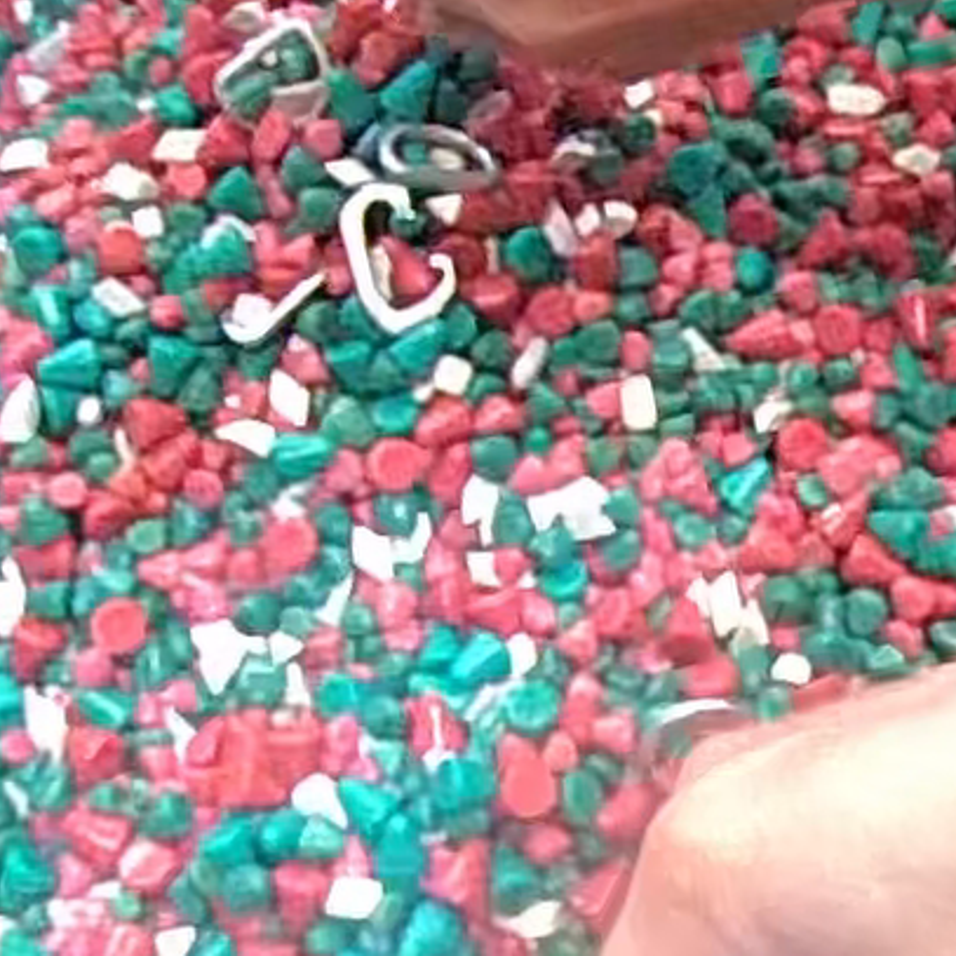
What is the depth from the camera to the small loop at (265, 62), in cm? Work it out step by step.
Edges: (216, 73), (330, 72)
True size across the view ≈ 3.2 cm
Apparent size = √((330 − 216)² + (73 − 72)²) = 114 px
Focal length ≈ 1620 px
Depth = focal length × true size ÷ apparent size = 1620 × 3.2 ÷ 114 = 45.5 cm
